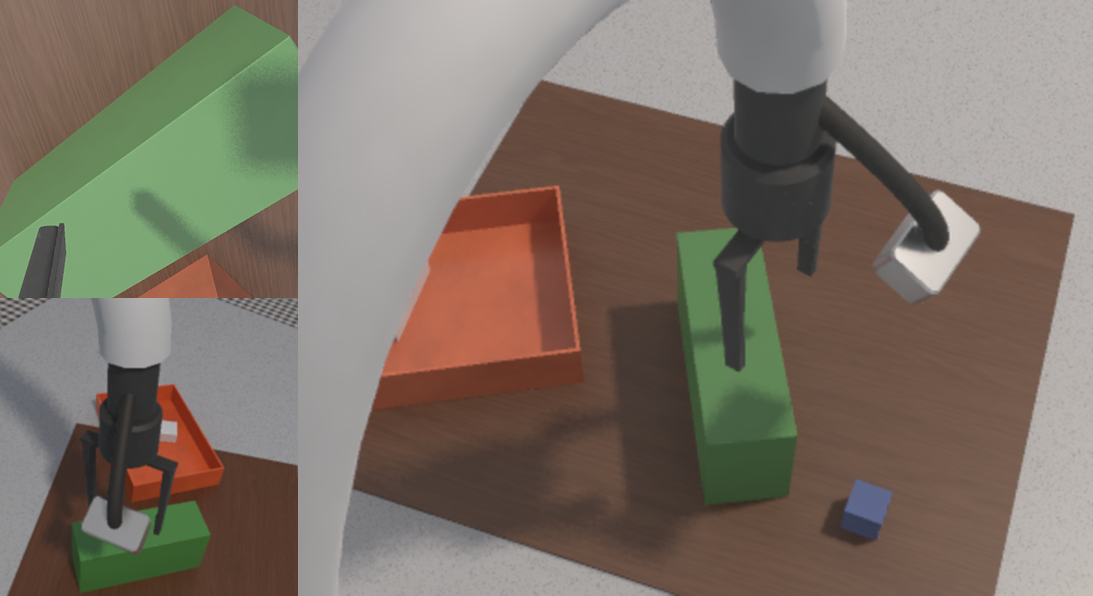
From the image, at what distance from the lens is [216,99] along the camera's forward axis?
0.155 metres

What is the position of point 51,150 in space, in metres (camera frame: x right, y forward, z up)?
(-0.064, 0.255, -0.001)

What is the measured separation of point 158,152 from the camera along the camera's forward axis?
6.48 inches

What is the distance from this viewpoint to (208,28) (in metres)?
0.221

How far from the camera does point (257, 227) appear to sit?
0.290m

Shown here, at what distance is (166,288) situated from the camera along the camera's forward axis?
0.302m

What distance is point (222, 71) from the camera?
16.2cm

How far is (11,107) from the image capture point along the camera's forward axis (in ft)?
0.789

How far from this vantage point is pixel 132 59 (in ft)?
0.758

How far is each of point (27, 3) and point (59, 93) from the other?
0.177ft

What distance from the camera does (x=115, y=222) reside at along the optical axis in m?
0.180

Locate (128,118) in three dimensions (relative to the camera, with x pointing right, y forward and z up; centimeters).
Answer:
(-1.0, 19.8, 1.5)

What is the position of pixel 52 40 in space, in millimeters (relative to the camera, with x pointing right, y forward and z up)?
(-55, 224, 62)
